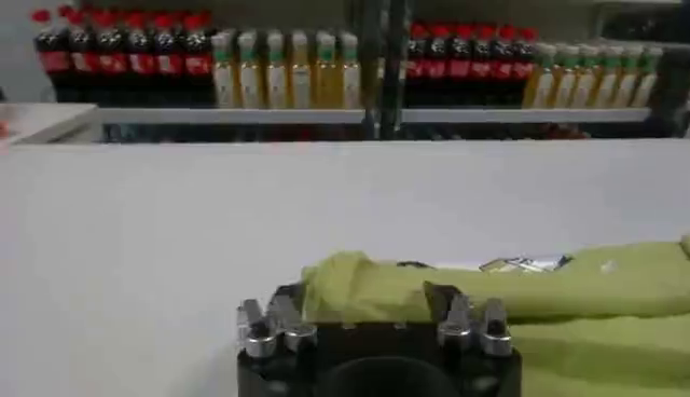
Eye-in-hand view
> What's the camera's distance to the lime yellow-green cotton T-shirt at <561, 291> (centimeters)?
Depth: 24.8 cm.
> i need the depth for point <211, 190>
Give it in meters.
About 0.405 m from the camera.
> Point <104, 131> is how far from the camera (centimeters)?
Close to 118.7 cm.
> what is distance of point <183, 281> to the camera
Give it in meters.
It's roughly 0.266 m from the lens.
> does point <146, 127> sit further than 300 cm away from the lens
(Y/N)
N
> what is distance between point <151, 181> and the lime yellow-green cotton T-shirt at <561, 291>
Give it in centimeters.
~42.6 cm
